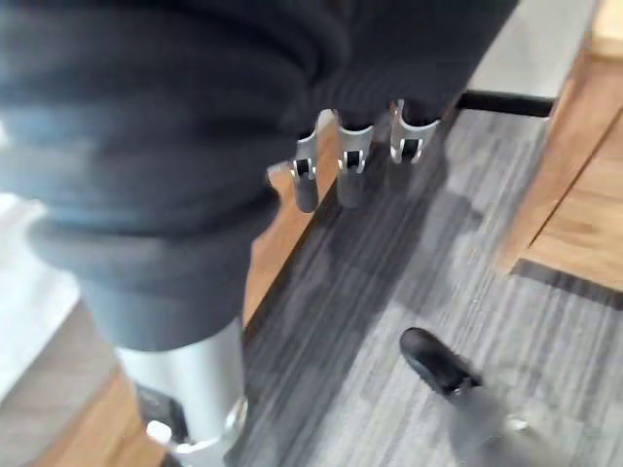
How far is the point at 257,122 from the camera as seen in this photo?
0.088m

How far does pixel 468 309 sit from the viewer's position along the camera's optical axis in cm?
71.8

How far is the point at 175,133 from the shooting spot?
0.200 ft

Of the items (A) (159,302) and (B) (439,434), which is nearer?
(A) (159,302)

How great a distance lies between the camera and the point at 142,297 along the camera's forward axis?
0.088 metres

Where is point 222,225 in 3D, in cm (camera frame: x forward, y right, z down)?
(8.4, -2.0, -0.6)

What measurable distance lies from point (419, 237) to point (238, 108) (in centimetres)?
86.3

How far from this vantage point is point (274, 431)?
736mm

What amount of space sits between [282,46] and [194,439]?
0.161 meters

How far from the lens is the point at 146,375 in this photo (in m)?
0.121

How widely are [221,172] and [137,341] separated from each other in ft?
0.255

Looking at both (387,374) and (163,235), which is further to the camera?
(387,374)

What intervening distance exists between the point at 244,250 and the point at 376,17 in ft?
0.260

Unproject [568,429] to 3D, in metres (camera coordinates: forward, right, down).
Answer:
(0.570, 0.509, 0.341)

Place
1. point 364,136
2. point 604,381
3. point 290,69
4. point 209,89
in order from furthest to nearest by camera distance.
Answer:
point 604,381 → point 364,136 → point 290,69 → point 209,89

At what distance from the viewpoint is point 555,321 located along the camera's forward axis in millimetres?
655

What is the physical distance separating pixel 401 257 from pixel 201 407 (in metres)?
0.779

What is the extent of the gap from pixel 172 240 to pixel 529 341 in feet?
2.635

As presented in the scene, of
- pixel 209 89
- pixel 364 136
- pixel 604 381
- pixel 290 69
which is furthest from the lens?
pixel 604 381

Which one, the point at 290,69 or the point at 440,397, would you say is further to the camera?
the point at 440,397

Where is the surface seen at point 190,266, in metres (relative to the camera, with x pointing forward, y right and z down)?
(0.083, -0.029, 0.005)

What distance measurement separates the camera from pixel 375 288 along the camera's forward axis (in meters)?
0.823

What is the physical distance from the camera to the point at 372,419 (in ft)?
2.234
